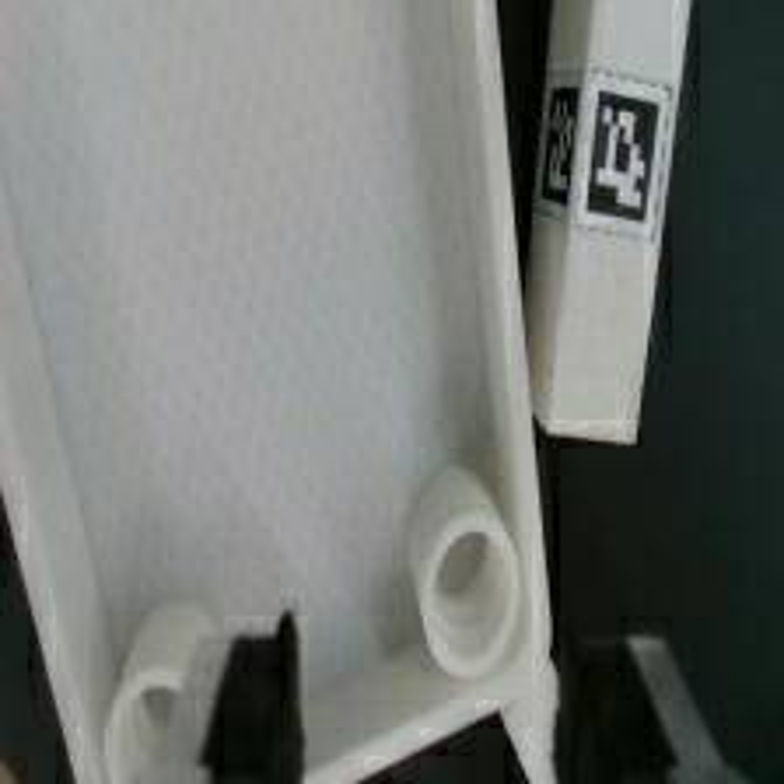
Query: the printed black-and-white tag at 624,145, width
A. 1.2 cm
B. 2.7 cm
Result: B
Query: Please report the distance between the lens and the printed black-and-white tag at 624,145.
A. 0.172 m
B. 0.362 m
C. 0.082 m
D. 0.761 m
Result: A
